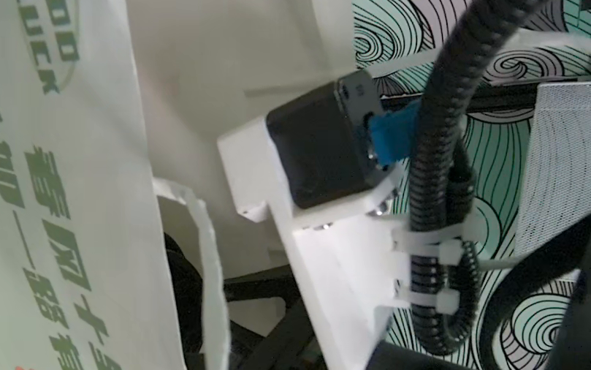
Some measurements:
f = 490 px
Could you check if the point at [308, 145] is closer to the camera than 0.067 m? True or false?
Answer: False.
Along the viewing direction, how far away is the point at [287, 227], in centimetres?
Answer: 15.5 cm.
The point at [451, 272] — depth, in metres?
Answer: 0.165 m.
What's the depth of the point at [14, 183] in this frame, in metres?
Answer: 0.125 m.
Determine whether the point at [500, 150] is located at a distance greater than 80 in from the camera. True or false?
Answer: False.
